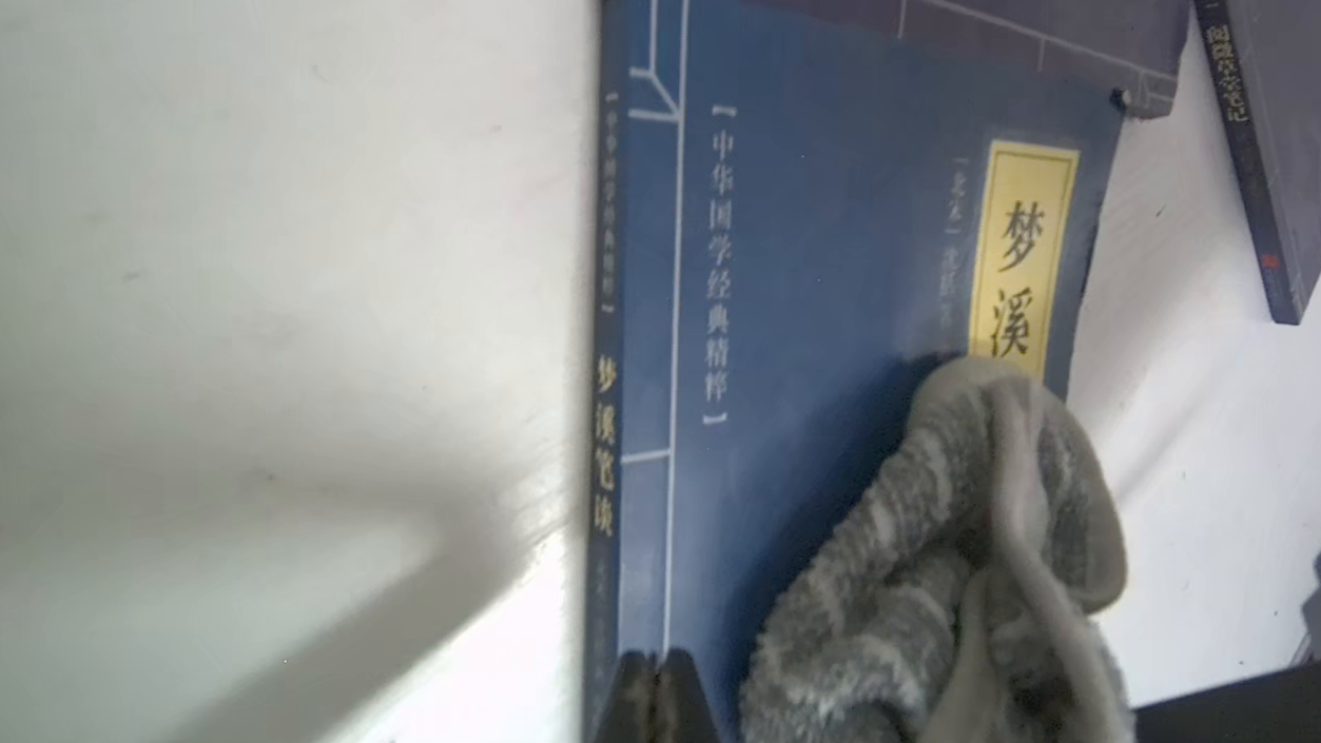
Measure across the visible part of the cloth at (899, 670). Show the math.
Actual size ≈ 6.5 cm
Edges: (741, 705), (1095, 629)
Size in pixels = √((1095 - 741)² + (705 - 629)²) = 362 px
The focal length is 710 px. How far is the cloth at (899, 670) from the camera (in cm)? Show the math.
Distance from the camera = focal length · actual size / size in pixels = 710 · 6.5 / 362 = 12.7 cm
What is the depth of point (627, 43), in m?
0.10
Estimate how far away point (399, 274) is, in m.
0.10
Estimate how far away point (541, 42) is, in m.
0.10
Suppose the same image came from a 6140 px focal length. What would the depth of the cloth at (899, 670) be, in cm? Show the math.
Distance from the camera = focal length · actual size / size in pixels = 6140 · 6.5 / 362 = 110.2 cm
